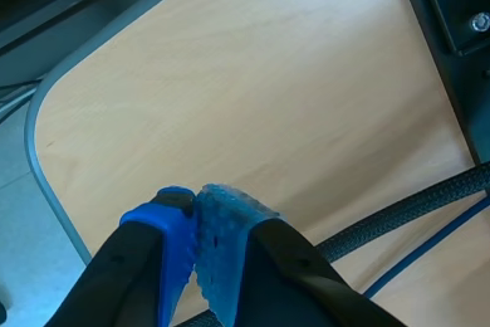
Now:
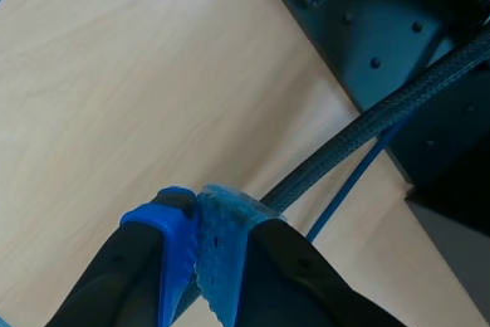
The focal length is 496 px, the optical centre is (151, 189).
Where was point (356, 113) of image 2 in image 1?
[471, 164]
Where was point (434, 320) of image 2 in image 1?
out of view
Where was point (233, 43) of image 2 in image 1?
[370, 72]
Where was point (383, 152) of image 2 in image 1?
out of view
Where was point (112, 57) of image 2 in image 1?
[257, 60]
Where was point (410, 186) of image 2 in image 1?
out of view
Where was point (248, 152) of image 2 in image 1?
[357, 176]
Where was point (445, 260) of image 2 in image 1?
out of view
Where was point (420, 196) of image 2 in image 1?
out of view
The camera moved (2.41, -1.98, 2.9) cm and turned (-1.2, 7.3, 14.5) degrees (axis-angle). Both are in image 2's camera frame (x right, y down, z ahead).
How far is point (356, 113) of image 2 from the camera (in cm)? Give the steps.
In image 1: (471, 164)
Lens distortion: small
Corrected for the turn = (471, 164) rotated by (1.2, -7.3, -14.5) degrees = (373, 89)
Parallax in y = 89 - 113 = -24 px
Pixels from centre = 89 - 189 = -100 px
Depth = (focal length * move down - pixels from centre * move ahead) / parallax = (496 * (-1.98) - (-100) * 2.9) / (-24) = (-982.08 - (-290)) / (-24) = -692.08 / (-24) = 28.8 cm
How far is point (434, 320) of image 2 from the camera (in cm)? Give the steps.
In image 1: out of view, so can't triangulate
Estimated depth ~ 32.2 cm
